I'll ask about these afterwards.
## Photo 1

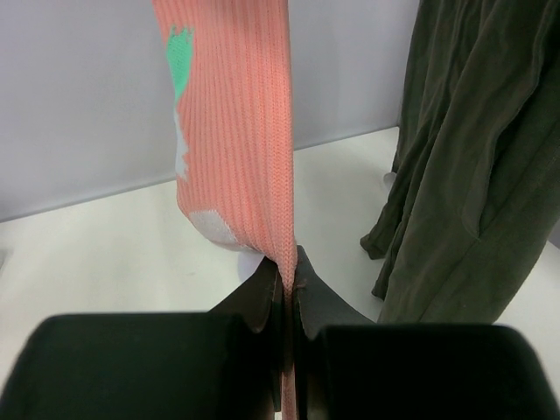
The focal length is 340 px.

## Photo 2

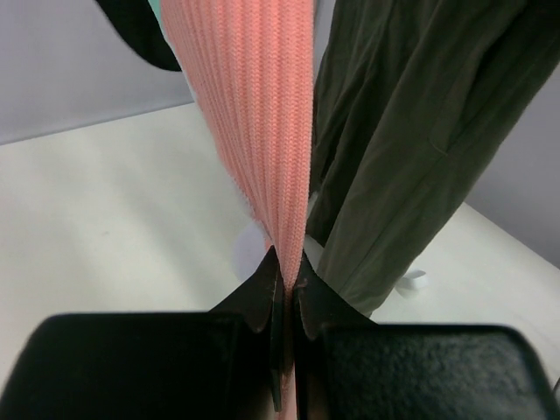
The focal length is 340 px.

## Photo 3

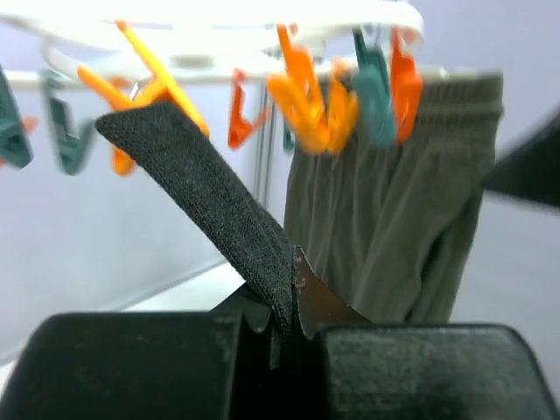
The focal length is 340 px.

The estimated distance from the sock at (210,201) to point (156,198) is 64 cm.
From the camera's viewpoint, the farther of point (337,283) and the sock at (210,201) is point (337,283).
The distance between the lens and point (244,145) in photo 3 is 83 cm.
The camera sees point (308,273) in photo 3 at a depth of 11 cm.
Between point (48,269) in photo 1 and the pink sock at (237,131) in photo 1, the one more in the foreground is the pink sock at (237,131) in photo 1.
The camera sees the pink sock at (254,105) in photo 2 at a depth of 10 cm.
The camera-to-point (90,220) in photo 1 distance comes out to 59 cm.
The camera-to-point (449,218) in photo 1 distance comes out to 21 cm.
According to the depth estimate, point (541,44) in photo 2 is 17 cm from the camera.
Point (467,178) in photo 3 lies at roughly 24 cm from the camera.
